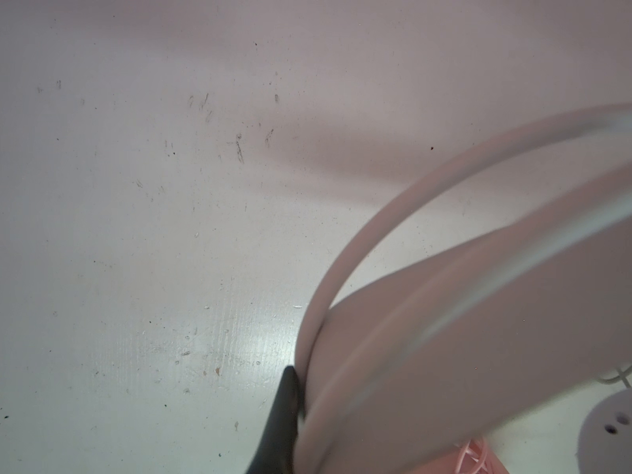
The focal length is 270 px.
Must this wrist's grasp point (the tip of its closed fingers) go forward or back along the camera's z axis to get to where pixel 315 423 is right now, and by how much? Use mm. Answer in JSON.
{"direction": "back", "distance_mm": 28}

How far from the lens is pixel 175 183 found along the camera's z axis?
21.9 cm

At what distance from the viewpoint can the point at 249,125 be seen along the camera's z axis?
0.22 m

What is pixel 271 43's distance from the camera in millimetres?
214

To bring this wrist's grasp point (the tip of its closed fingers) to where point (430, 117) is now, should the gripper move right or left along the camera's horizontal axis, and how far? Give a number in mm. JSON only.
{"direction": "right", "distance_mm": 112}

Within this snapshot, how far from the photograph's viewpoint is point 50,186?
0.656ft

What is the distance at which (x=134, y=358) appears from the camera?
0.787 feet

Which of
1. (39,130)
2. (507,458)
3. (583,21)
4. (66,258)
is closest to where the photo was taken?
(39,130)

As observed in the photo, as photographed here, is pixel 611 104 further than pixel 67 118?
Yes

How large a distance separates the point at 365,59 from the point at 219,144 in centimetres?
14.5

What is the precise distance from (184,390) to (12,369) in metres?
0.14

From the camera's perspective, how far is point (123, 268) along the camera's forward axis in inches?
8.77

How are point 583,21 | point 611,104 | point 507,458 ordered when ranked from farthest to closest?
point 507,458, point 611,104, point 583,21

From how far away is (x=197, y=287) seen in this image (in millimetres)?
239

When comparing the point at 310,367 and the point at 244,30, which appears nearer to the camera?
the point at 310,367

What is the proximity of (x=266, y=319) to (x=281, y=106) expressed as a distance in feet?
0.61

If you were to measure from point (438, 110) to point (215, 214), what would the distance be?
0.22m

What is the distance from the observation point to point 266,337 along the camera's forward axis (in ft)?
0.86

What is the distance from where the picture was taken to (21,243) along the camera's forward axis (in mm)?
203

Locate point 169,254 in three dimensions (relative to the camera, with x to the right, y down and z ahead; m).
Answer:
(-0.130, 0.015, 0.229)

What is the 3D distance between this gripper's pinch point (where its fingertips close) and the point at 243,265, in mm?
163

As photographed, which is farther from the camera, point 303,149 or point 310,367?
point 303,149

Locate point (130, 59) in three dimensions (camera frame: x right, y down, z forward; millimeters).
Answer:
(-143, -128, 195)

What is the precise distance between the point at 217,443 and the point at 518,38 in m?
0.48

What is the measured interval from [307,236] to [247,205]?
0.06m

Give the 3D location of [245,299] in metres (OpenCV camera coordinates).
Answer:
(-0.067, 0.055, 0.251)

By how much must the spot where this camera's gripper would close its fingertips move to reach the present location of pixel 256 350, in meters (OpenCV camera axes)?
(-0.054, 0.056, 0.169)
